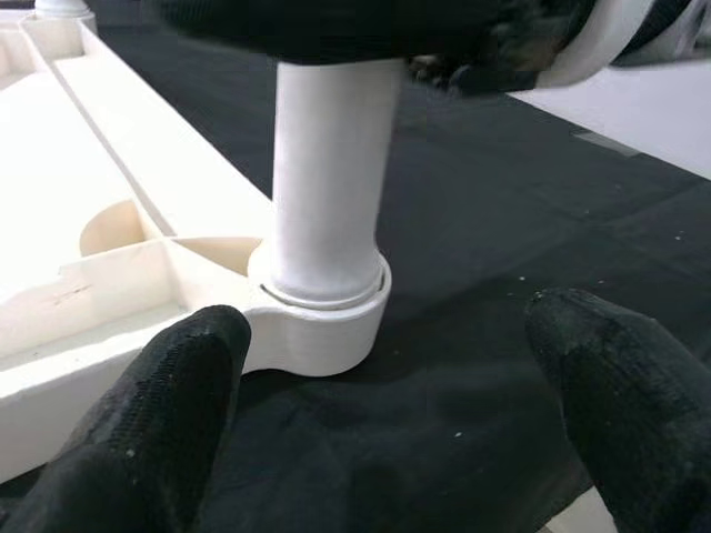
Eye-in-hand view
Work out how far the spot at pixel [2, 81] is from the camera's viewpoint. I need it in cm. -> Estimated at 39.4 cm.
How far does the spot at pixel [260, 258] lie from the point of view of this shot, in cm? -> Maybe 17.7 cm.
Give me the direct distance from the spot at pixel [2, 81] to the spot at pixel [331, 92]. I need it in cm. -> My estimate is 42.5 cm.
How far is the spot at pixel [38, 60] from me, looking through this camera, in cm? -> The depth is 41.8 cm.
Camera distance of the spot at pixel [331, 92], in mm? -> About 123 mm.
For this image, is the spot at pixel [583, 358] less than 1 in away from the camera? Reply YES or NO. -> NO.
